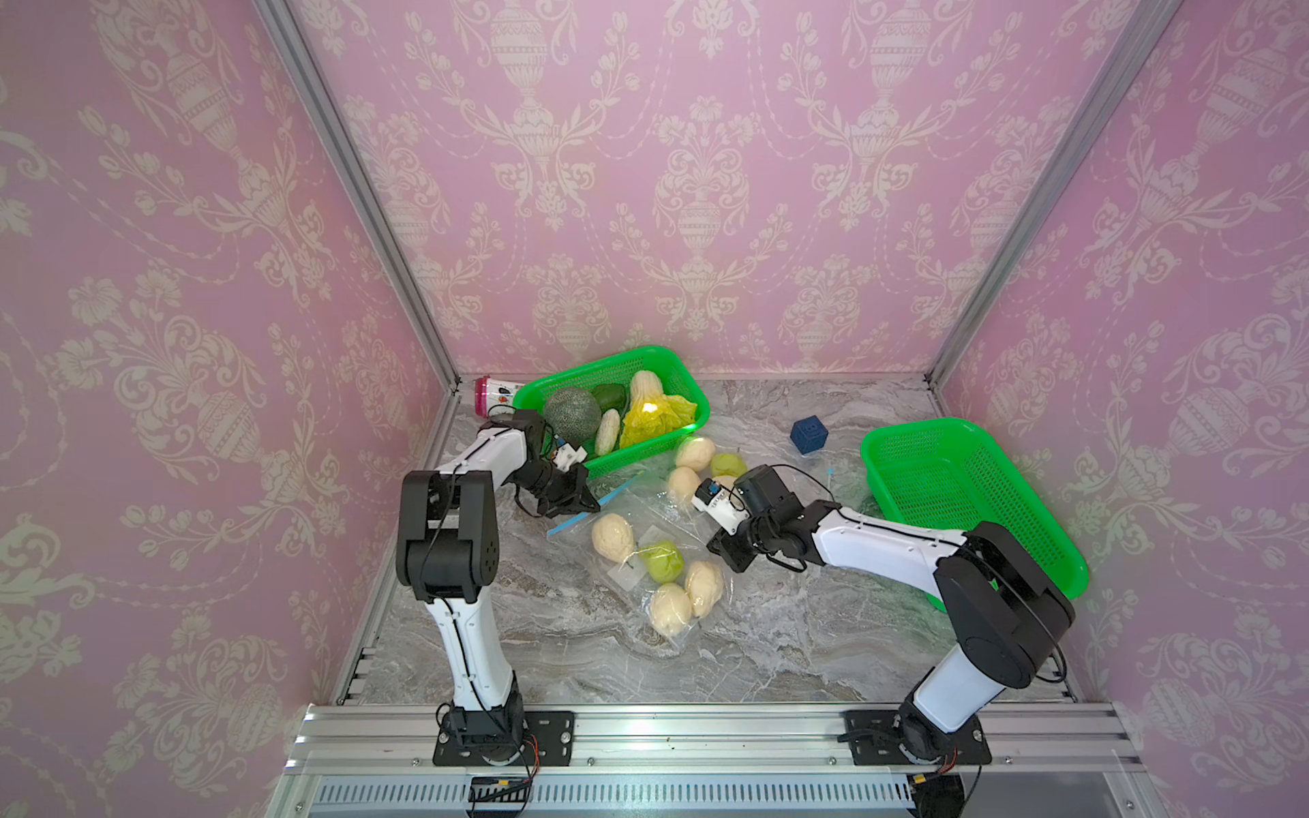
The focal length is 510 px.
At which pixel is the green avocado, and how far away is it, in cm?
(615, 396), 111.6 cm
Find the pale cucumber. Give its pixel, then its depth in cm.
(608, 431), 107.2 cm
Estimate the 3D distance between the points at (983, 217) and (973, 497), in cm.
53.3
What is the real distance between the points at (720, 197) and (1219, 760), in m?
1.057
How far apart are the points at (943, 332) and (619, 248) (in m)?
0.756
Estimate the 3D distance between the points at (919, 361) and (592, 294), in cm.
79.8
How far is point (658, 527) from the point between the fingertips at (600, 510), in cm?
11.3
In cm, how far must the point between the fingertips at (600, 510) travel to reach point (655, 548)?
13.8
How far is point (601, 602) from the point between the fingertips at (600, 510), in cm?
16.3
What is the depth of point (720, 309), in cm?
110.6
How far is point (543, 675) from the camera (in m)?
0.814
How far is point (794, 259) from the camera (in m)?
1.011
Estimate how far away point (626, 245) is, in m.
0.987
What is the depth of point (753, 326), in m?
1.142
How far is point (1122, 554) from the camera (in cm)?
76.2
